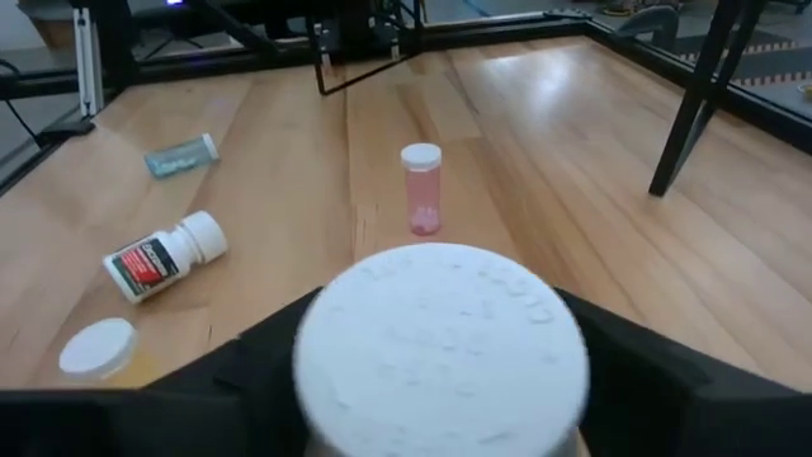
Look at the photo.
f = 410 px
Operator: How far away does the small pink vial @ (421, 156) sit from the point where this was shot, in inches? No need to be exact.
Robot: 10
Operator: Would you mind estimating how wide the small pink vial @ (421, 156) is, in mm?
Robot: 22
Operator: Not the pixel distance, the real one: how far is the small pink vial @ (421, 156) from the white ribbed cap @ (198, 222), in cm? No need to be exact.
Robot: 15
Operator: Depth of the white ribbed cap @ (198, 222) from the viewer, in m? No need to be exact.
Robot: 0.28
